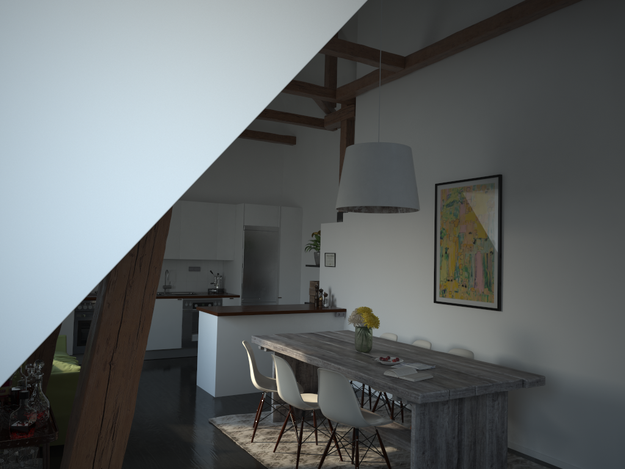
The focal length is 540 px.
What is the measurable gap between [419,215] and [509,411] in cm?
207

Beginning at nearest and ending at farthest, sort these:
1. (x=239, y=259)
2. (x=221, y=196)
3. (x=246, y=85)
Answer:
(x=246, y=85) < (x=239, y=259) < (x=221, y=196)

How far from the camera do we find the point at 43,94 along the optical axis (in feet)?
3.43

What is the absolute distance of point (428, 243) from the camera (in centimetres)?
548

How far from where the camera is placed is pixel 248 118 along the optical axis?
4.14ft

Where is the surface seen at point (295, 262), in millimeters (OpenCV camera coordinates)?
(-279, 472, 9006)

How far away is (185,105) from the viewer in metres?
1.19

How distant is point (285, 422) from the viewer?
167 inches

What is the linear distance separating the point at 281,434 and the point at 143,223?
11.4ft

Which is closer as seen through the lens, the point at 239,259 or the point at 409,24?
the point at 409,24

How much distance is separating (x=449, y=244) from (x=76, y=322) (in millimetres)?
5081

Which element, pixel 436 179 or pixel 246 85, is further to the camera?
pixel 436 179

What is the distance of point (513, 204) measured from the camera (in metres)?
4.61

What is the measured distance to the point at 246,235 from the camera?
854 centimetres

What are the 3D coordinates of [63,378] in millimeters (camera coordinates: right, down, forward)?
(-1923, 1108, 4174)

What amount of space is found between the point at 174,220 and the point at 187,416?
12.5 feet

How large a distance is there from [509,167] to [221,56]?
391 centimetres

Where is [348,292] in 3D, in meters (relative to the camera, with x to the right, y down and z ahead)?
(0.44, 0.72, 6.69)

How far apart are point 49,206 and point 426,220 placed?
15.7 feet

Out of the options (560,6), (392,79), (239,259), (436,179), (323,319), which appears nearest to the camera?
(560,6)

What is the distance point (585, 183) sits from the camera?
4.04m

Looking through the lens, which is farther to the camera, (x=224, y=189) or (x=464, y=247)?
(x=224, y=189)

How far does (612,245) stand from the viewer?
3846mm
